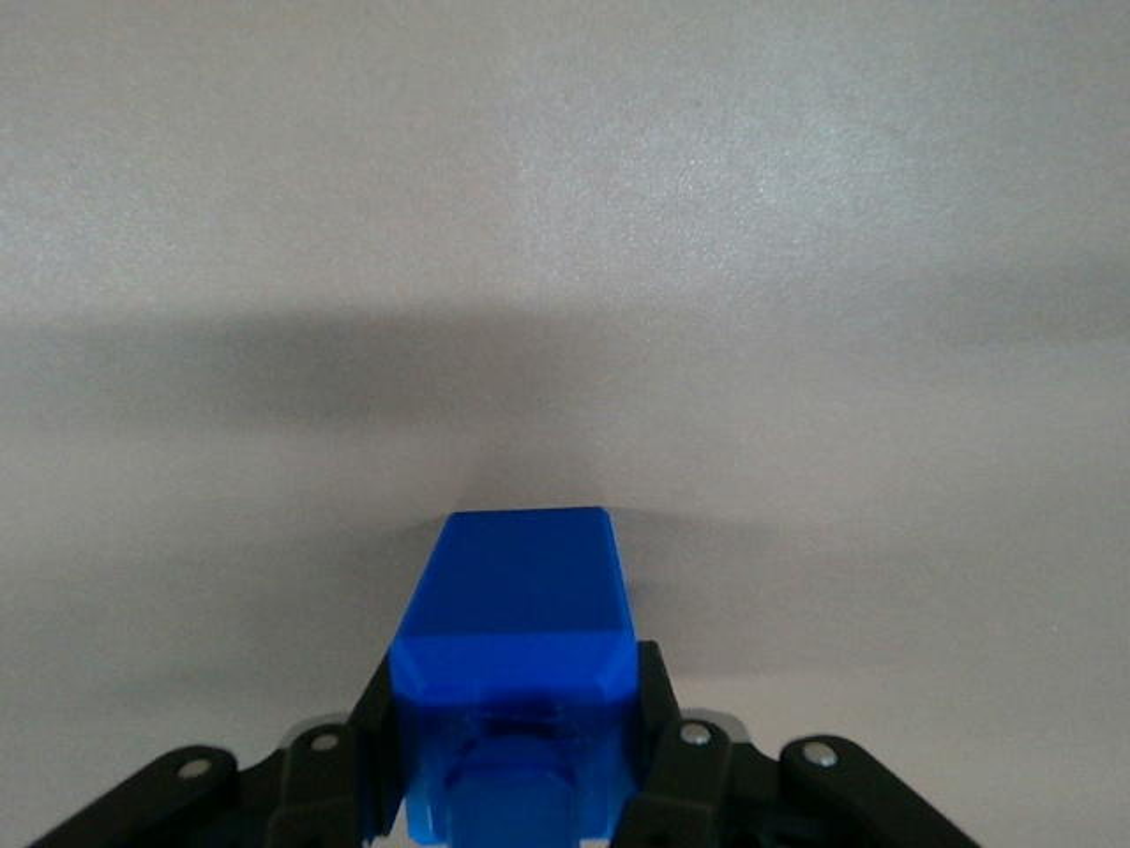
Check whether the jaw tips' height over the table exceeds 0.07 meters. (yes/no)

no

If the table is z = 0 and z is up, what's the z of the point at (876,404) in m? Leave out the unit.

0.000

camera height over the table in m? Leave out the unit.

0.176

